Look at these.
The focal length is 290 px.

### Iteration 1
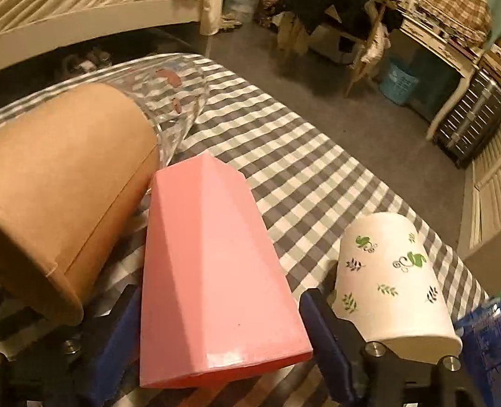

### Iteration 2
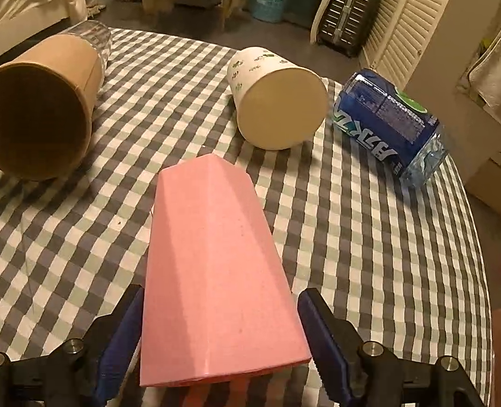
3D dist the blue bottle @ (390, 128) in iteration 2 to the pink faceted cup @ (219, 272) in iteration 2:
204 mm.
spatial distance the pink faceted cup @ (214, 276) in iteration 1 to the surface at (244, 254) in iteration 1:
14 mm.
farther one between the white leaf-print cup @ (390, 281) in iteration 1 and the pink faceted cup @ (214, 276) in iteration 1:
The white leaf-print cup.
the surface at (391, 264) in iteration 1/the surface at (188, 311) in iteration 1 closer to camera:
The surface at (188, 311) in iteration 1.
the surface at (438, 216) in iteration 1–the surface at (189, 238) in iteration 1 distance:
1477 mm.
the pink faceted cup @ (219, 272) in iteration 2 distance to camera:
88 mm.
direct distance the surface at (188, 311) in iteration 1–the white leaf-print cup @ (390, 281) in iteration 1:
85 mm.
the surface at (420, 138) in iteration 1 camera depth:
1730 mm.
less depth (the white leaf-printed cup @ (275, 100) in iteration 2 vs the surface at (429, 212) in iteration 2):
The white leaf-printed cup @ (275, 100) in iteration 2.
